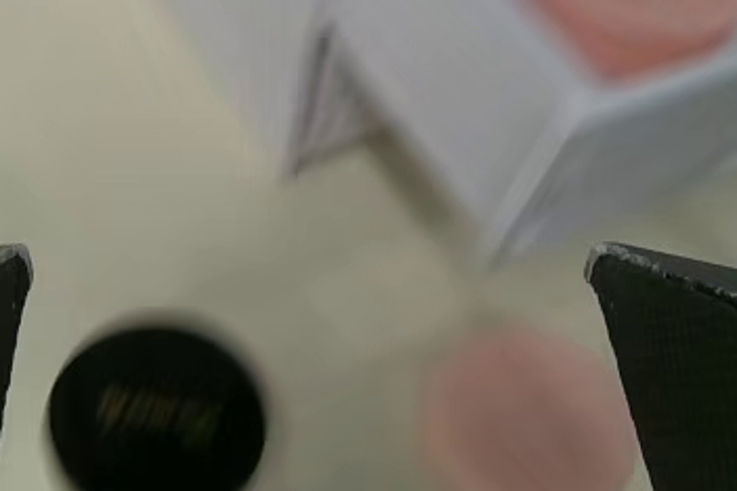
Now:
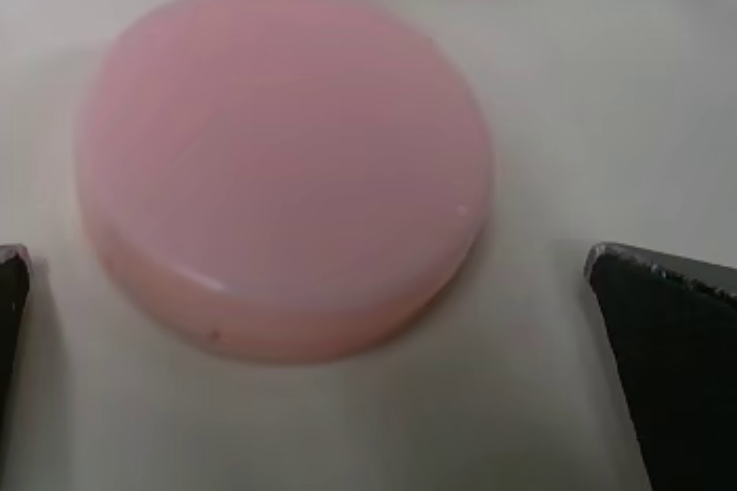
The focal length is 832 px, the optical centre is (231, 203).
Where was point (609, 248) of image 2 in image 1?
on the gripper
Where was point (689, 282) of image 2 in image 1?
on the gripper
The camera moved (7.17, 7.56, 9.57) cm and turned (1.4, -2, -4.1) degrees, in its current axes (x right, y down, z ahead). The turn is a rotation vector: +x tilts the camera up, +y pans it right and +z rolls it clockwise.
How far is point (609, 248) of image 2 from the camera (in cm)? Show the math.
Same point in image 1: it moves with the camera, so can't triangulate
Depth by eye: about 9.9 cm
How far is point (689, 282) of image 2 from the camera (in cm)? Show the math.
Same point in image 1: it moves with the camera, so can't triangulate
Depth by eye: about 8.0 cm
